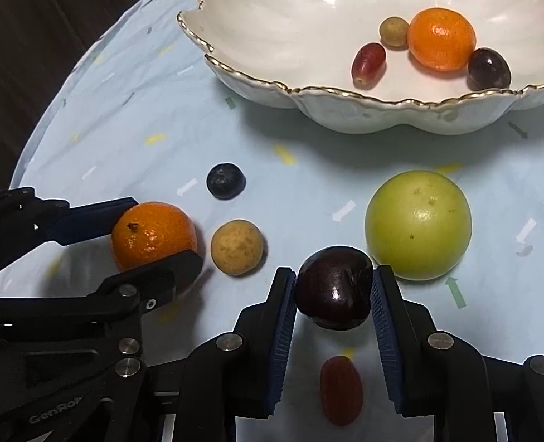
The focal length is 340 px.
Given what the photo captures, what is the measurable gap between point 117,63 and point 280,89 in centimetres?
24.3

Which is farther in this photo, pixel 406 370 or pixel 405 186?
pixel 405 186

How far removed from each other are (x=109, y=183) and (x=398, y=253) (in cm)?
19.5

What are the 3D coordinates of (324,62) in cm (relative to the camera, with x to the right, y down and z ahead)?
(3.4, -11.0, 21.9)

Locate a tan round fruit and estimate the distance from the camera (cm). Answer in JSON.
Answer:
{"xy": [237, 247], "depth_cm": 16.1}

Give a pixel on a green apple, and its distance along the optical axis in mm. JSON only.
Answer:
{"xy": [417, 225], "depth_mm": 122}

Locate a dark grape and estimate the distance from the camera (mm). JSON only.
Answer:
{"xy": [488, 69], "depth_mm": 157}

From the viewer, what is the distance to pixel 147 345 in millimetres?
170

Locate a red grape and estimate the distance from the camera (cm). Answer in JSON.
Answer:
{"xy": [368, 63], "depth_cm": 18.9}

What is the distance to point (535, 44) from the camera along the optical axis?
0.162 metres

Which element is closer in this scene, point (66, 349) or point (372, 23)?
point (66, 349)

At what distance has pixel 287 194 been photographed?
0.616 feet

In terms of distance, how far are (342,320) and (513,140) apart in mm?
152

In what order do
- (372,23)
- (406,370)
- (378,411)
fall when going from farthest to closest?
(372,23)
(378,411)
(406,370)

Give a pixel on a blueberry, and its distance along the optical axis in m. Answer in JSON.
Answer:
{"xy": [226, 180], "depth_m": 0.192}

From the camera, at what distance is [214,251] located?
16.7cm

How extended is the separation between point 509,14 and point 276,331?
28.2cm

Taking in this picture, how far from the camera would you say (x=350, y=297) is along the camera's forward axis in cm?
10.6

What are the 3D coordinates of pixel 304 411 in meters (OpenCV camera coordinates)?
(0.011, 0.086, 0.138)

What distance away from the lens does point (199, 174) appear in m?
0.209

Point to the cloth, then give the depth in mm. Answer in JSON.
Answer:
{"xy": [532, 314], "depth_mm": 123}

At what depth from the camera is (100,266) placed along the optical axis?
0.197m

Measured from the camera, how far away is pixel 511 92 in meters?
0.102
